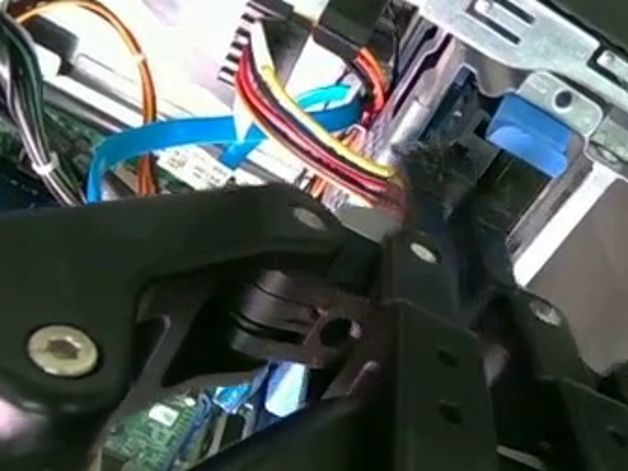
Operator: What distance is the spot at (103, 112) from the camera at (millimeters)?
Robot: ~323 mm
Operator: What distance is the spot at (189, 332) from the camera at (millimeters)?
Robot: ~105 mm
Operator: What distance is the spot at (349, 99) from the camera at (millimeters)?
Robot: ~214 mm
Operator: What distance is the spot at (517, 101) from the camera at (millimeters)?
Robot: ~143 mm
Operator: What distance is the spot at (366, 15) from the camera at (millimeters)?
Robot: ~126 mm
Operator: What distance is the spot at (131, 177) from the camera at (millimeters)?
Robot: ~281 mm
